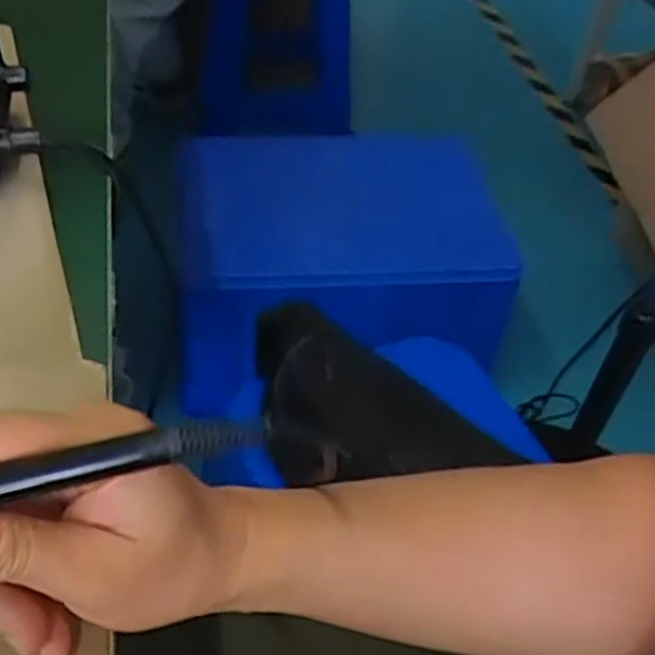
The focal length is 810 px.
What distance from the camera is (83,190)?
543 mm

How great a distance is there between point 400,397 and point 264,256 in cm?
112.2

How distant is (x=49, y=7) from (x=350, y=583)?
73.5 centimetres

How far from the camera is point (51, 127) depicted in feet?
3.014

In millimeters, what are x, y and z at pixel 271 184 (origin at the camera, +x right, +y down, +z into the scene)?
(-118, -284, 1679)

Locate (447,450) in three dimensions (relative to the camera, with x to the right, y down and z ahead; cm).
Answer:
(10.1, 10.7, 69.5)

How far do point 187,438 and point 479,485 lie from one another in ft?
0.597

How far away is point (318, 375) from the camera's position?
715 mm

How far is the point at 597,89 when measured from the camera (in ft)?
7.826

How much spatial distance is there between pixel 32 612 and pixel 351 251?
1.573 metres

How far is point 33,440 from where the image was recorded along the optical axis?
0.840ft

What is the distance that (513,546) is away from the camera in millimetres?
364

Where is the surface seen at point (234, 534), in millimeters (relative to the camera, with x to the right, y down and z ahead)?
(-36, 80, 304)

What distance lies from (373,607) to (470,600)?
0.149 feet

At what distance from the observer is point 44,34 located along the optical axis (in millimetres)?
870

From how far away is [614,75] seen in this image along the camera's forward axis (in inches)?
89.54

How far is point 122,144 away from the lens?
1765 millimetres
